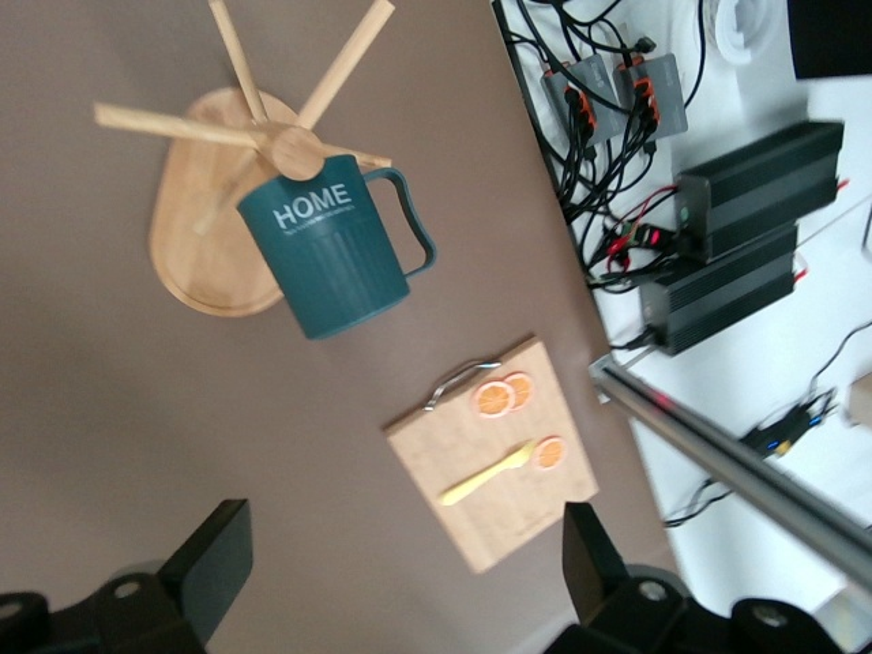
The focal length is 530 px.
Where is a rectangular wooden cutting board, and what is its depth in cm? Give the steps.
Pixel: (446, 443)
Edge pixels: (429, 503), (570, 414)
Size in pixels = sqrt((570 - 429)**2 + (503 - 414)**2) = 167 px
Actual size ~ 23.9 cm
Depth = focal length * actual size / size in pixels = 530 * 23.9 / 167 = 75.9 cm
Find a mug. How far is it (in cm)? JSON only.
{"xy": [319, 235], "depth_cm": 31.1}
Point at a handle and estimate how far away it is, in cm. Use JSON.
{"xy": [386, 173], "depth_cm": 39.4}
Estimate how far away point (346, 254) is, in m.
0.319
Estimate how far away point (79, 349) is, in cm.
50.7
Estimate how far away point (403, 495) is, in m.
0.734
